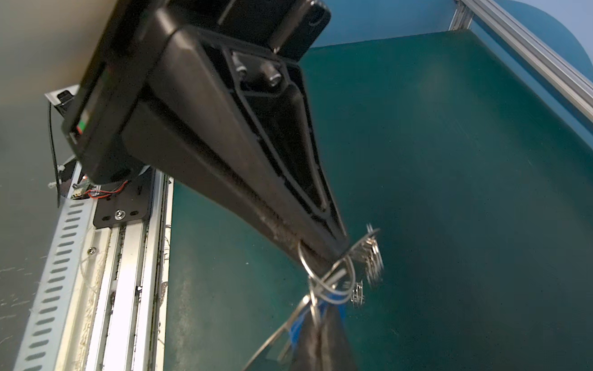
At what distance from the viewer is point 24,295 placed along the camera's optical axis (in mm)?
394

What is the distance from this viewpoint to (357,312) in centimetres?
37.7

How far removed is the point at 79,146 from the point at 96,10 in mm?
52

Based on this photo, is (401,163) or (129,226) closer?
(129,226)

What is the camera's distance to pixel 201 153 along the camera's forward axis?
100 millimetres

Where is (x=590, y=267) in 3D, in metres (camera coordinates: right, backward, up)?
(0.395, -0.396, -0.102)

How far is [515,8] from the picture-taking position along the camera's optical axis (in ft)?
1.96

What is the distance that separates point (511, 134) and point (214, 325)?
55.9 cm

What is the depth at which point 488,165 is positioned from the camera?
488 mm

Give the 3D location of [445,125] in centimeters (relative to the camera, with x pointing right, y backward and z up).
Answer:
(27.9, -53.7, 10.6)

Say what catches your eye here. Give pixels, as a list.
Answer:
- rings [332,275]

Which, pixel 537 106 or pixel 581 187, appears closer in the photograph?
pixel 581 187

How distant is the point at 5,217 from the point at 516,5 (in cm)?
97.5

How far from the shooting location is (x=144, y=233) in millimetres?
438

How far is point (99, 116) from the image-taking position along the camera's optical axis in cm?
10.9

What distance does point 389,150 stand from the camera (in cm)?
50.7

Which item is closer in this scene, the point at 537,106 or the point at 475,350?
the point at 475,350

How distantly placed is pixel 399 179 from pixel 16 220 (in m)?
0.55
